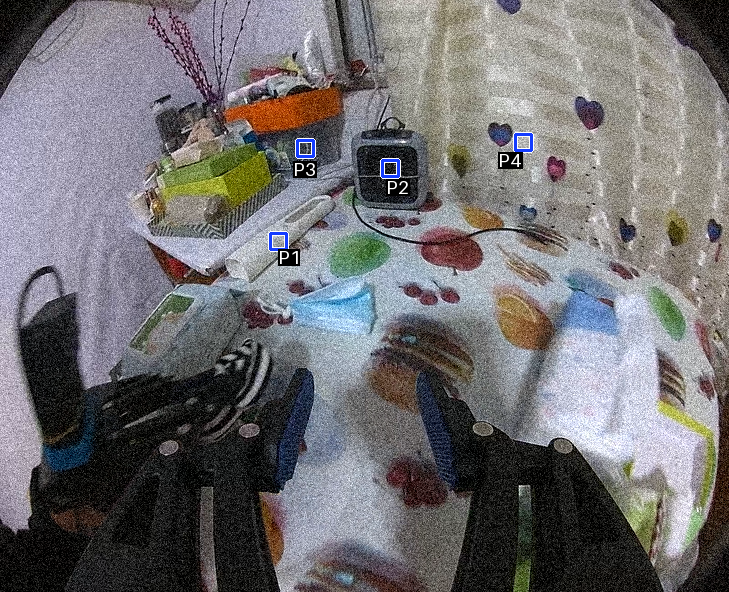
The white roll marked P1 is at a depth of 37 cm.
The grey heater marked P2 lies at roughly 39 cm from the camera.
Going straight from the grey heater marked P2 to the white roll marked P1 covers 20 cm.
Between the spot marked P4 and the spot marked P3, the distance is 48 cm.
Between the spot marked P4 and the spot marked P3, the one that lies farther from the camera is the spot marked P3.
